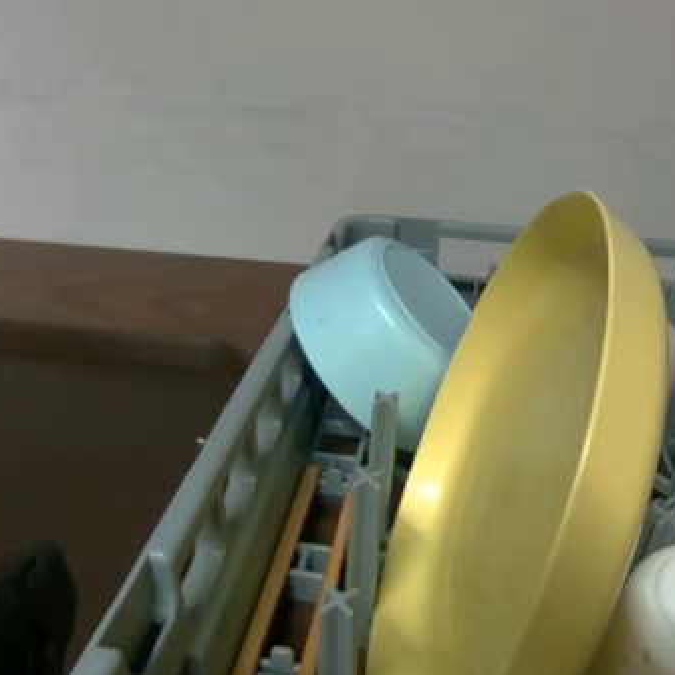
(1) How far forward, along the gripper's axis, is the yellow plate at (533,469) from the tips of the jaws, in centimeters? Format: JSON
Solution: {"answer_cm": 12.2}
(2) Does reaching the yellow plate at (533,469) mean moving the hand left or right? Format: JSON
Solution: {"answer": "right"}
